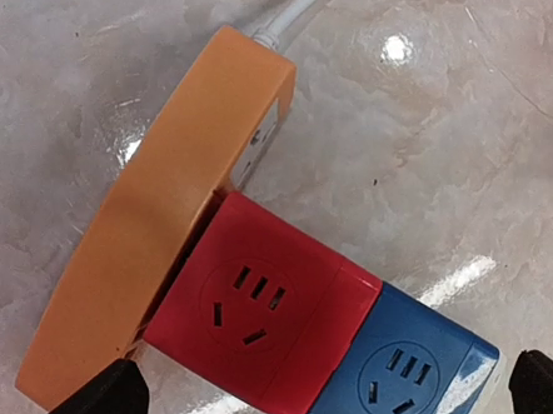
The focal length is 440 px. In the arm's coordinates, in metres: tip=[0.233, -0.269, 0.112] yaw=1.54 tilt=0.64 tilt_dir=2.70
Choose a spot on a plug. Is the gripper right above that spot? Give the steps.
Plug: pixel (263, 312)
Spot straight below the gripper: (290, 343)
Error right in the picture ≈ -0.008 m
Error up in the picture ≈ 0.011 m
Picture right, in the arm's axes = (cos(yaw), sin(yaw)) = (cos(1.54), sin(1.54)) = (0.031, 1.000)
Picture up, in the arm's axes = (-sin(yaw), cos(yaw)) = (-1.000, 0.031)
Move = error right · picture right + error up · picture up = -0.008 · (0.031, 1.000) + 0.011 · (-1.000, 0.031) = (-0.011, -0.008) m
Goal = tip + move = (0.233, -0.269) + (-0.011, -0.008) = (0.222, -0.277) m
Length of the move = √((-0.011)² + (-0.008)²) = 0.014 m
Lined up (within 0.02 m)? 0.014 < 0.02, so yes
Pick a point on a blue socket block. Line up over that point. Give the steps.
Blue socket block: pixel (399, 397)
Spot straight below the gripper: (290, 343)
Error right in the picture ≈ 0.040 m
Error up in the picture ≈ -0.026 m
Picture right, in the arm's axes = (cos(yaw), sin(yaw)) = (cos(1.54), sin(1.54)) = (0.031, 1.000)
Picture up, in the arm's axes = (-sin(yaw), cos(yaw)) = (-1.000, 0.031)
Move = error right · picture right + error up · picture up = 0.040 · (0.031, 1.000) + (-0.026) · (-1.000, 0.031) = (0.027, 0.039) m
Goal = tip + move = (0.233, -0.269) + (0.027, 0.039) = (0.260, -0.230) m
Length of the move = √(0.027² + 0.039²) = 0.047 m
Already lined up (within 0.02 m)? 0.047 ≥ 0.02, so no
